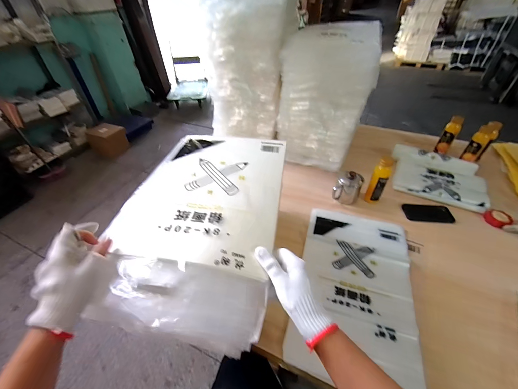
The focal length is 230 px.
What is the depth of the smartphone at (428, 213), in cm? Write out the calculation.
Edges: (403, 212), (452, 215)
Actual size across the line of sight ≈ 17.1 cm
Size in the image = √((452 − 403)² + (215 − 212)²) = 49 px
Depth = focal length × actual size ÷ size in the image = 230 × 17.1 ÷ 49 = 80.3 cm
